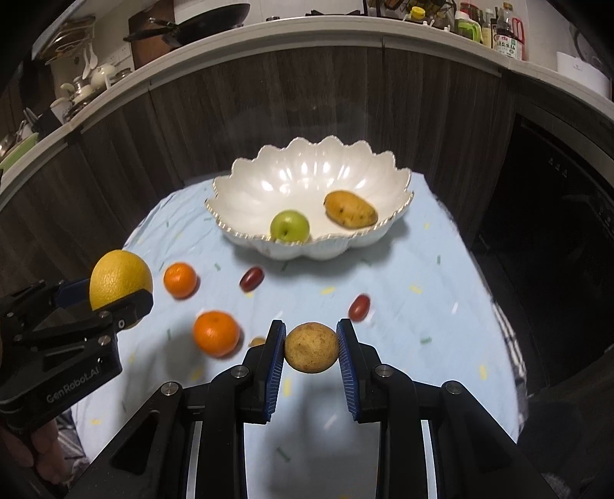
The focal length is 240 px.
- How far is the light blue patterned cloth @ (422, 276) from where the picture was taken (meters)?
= 0.25
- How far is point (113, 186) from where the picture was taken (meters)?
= 0.59
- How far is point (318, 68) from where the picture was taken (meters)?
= 0.40
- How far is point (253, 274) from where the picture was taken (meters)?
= 0.27
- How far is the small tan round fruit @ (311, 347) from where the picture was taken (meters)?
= 0.10
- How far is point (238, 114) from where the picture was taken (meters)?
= 0.48
